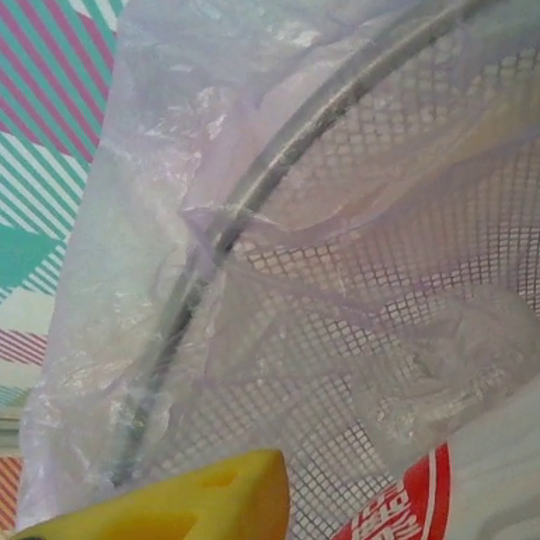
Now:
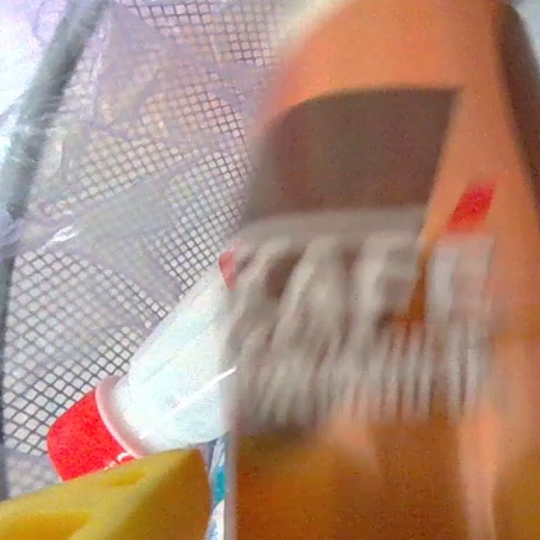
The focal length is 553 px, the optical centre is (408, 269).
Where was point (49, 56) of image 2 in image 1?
[159, 328]
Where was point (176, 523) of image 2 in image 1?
on the gripper
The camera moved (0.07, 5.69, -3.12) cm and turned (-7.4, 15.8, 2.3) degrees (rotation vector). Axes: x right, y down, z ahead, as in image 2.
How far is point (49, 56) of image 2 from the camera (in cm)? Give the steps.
Same point in image 1: (159, 328)
Lens distortion: small
Corrected for the turn = (159, 328) rotated by (7.4, -15.8, -2.3) degrees = (-52, 275)
Disparity in y = 275 − 56 = 219 px
Pixels from centre = 275 − 269 = 6 px
Depth = (focal length × move down − pixels from centre × move ahead) ÷ disparity = (553 × 5.69 − 6 × (-3.12)) ÷ 219 = (3146.57 − (-18.72)) ÷ 219 = 3165.29 ÷ 219 = 14.5 cm
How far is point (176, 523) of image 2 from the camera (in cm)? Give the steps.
Same point in image 1: it moves with the camera, so can't triangulate
Estimated depth ≈ 8.3 cm
